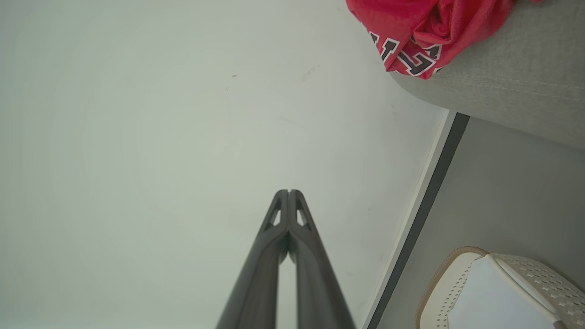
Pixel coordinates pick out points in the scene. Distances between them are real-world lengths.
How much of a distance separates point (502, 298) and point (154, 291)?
978 millimetres

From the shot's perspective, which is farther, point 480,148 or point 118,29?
point 480,148

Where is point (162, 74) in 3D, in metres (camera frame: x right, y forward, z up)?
(-0.284, 0.484, 0.244)

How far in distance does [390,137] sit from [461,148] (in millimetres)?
204

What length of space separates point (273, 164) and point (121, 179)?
41.4 cm

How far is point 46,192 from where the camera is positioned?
1.930 feet

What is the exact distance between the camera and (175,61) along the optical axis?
1.554 ft

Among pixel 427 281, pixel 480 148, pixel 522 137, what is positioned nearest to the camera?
pixel 522 137

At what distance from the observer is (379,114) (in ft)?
1.790

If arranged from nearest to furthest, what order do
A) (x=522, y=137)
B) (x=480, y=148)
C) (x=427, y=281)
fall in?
(x=522, y=137), (x=480, y=148), (x=427, y=281)

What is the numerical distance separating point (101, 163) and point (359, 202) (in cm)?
71.4

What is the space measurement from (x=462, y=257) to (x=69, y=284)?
1.183m

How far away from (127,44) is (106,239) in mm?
567

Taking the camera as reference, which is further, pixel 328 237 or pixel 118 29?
pixel 328 237

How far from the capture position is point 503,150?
472 mm

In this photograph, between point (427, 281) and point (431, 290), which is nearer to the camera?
point (431, 290)

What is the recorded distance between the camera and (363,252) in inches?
29.18

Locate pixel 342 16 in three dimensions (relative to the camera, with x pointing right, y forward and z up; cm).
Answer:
(10.9, 45.1, 35.1)

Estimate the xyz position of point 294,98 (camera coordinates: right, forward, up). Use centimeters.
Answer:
(1.0, 52.0, 20.3)

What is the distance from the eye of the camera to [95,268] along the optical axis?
2.364 ft

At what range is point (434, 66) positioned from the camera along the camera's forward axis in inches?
8.31

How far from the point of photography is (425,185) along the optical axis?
63.1 centimetres

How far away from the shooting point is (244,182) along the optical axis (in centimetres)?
61.0
